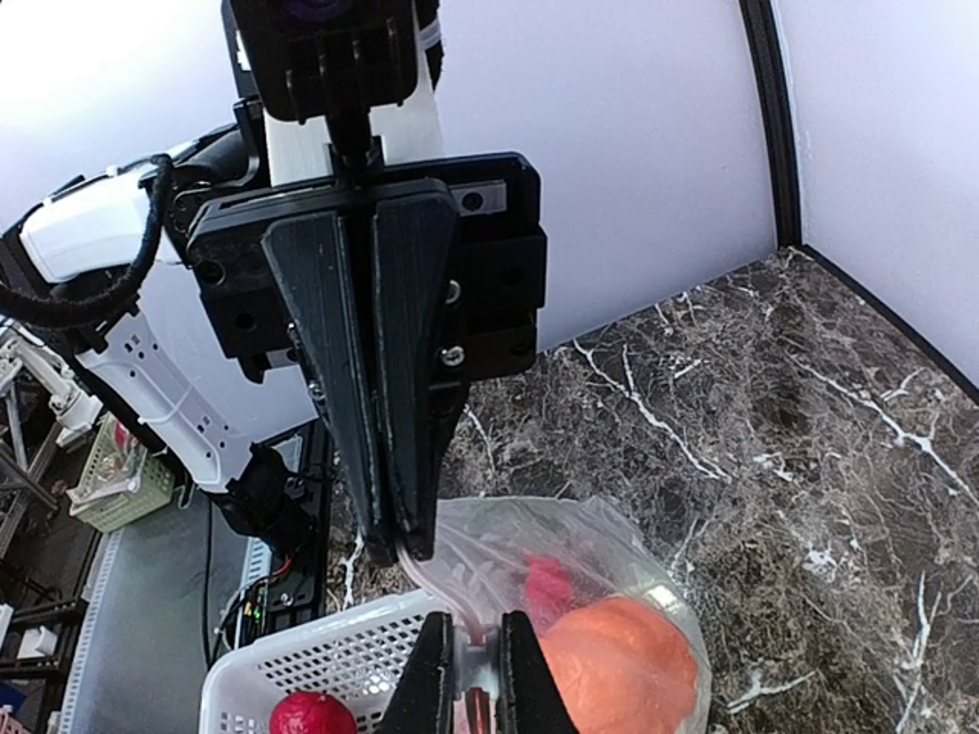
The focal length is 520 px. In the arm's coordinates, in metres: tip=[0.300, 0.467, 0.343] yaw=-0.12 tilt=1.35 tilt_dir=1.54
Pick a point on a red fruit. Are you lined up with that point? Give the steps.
Red fruit: pixel (300, 711)
Where the gripper would land if lowered straight down: (477, 633)
Error right in the image: about -0.246 m
Error up in the image: about 0.050 m (measured parallel to the ground, though from here the point appears below the landing spot)
Image right, in the arm's axes = (cos(yaw), sin(yaw)) = (cos(-0.12), sin(-0.12)) = (0.993, -0.120)
Image up, in the arm's axes = (-sin(yaw), cos(yaw)) = (0.120, 0.993)
Move = error right * image right + error up * image up = -0.246 * (0.993, -0.120) + 0.050 * (0.120, 0.993) = (-0.238, 0.079) m
Target = tip + move = (0.300, 0.467) + (-0.238, 0.079) = (0.062, 0.546) m
Length of the move = sqrt((-0.238)^2 + 0.079^2) = 0.251 m
Lined up (within 0.02 m)? 0.251 >= 0.02, so no
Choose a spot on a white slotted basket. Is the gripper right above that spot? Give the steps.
White slotted basket: pixel (348, 656)
Where the gripper would land if lowered straight down: (477, 633)
Error right in the image: about -0.209 m
Error up in the image: about 0.101 m (measured parallel to the ground, though from here the point appears below the landing spot)
Image right, in the arm's axes = (cos(yaw), sin(yaw)) = (cos(-0.12), sin(-0.12)) = (0.993, -0.120)
Image up, in the arm's axes = (-sin(yaw), cos(yaw)) = (0.120, 0.993)
Move = error right * image right + error up * image up = -0.209 * (0.993, -0.120) + 0.101 * (0.120, 0.993) = (-0.195, 0.125) m
Target = tip + move = (0.300, 0.467) + (-0.195, 0.125) = (0.105, 0.592) m
Length of the move = sqrt((-0.195)^2 + 0.125^2) = 0.232 m
Lined up (within 0.02 m)? 0.232 >= 0.02, so no
